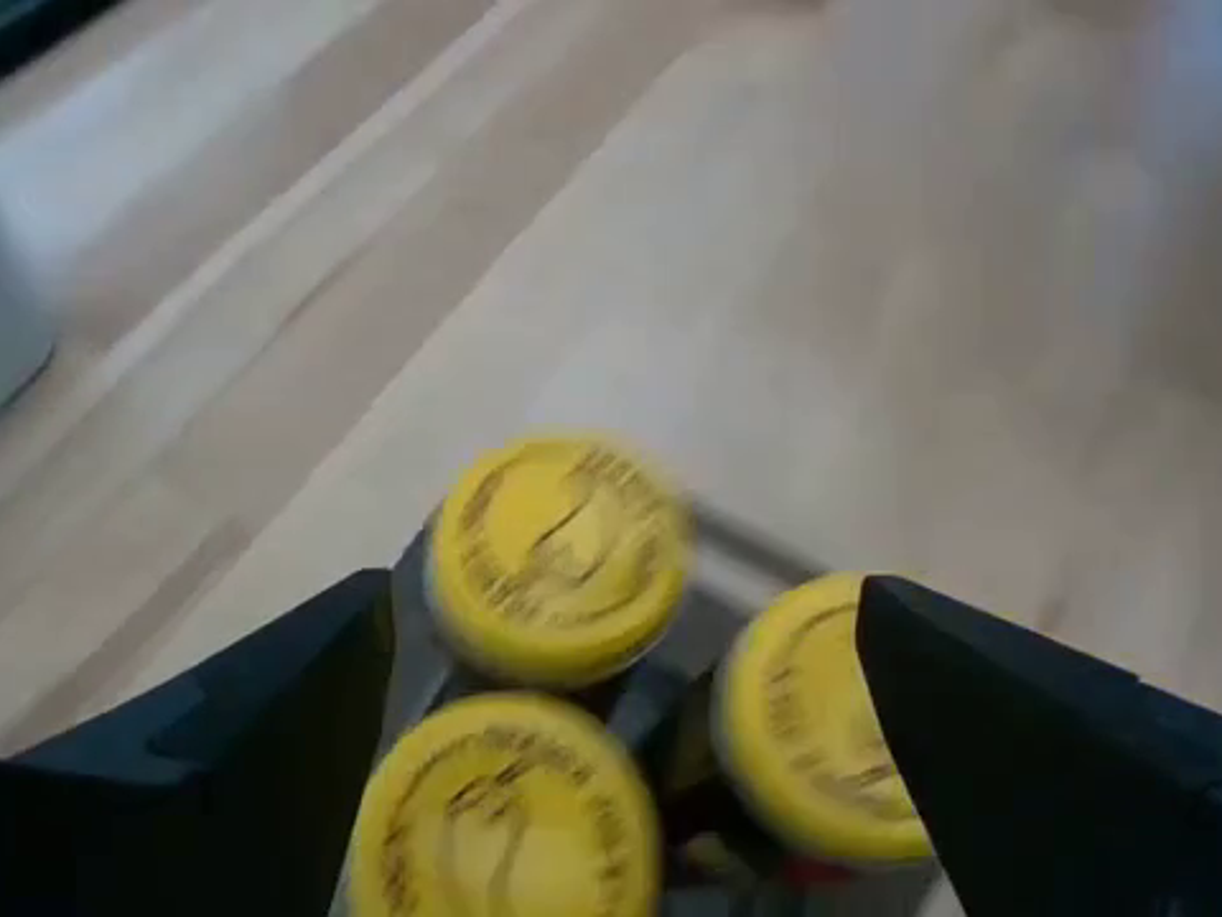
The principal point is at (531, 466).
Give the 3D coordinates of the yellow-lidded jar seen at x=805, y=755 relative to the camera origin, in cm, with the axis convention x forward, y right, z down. (14.1, 4.7, 5.0)
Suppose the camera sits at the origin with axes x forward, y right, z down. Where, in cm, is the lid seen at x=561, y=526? (15.8, 0.6, 1.1)
